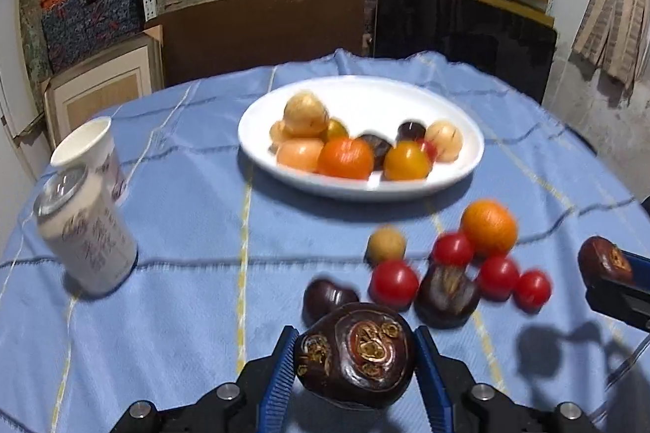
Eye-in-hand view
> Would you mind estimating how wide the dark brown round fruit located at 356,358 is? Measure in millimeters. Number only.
44
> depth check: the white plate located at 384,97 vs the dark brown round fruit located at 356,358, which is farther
white plate
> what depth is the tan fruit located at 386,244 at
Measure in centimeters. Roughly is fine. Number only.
20
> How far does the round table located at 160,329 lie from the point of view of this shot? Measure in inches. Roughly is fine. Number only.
7
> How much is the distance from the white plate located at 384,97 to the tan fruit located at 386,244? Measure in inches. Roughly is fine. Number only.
11
